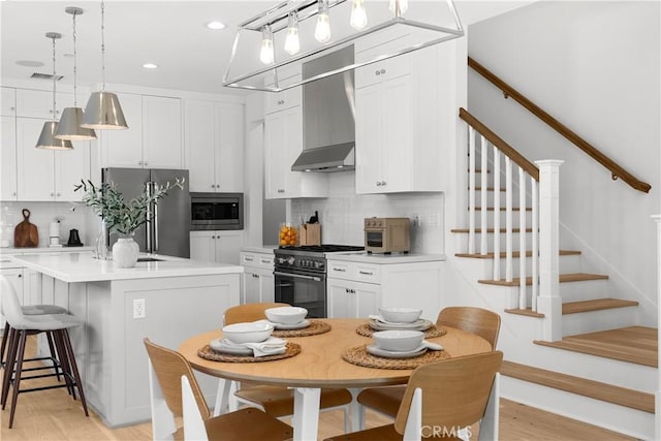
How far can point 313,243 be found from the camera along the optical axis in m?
6.54

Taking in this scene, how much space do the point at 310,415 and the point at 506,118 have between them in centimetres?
477

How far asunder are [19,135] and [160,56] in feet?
7.21

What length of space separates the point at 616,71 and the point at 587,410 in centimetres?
288

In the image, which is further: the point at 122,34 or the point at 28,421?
the point at 122,34

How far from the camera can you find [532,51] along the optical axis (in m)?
6.00

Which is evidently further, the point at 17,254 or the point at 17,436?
the point at 17,254

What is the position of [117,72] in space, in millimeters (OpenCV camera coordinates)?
(-2218, -1536, 6629)

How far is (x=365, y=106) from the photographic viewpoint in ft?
17.8

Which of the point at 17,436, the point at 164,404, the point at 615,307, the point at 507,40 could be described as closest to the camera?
the point at 164,404

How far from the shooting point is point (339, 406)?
9.41 ft

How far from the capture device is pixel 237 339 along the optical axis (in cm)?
235

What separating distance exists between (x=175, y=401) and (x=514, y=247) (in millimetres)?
3785

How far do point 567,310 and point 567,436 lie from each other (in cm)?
119

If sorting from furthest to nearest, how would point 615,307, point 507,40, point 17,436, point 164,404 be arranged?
point 507,40, point 615,307, point 17,436, point 164,404

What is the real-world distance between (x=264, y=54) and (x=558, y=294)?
2735 mm

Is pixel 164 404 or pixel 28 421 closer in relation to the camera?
pixel 164 404

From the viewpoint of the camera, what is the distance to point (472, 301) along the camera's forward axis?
4.88 m

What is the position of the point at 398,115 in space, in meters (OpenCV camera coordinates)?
(0.54, -0.84, 5.09)

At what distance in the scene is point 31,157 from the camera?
23.2 feet

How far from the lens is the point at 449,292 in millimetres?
5059

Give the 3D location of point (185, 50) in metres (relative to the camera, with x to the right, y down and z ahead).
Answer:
(-1.31, -1.54, 5.77)

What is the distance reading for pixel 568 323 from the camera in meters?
4.51
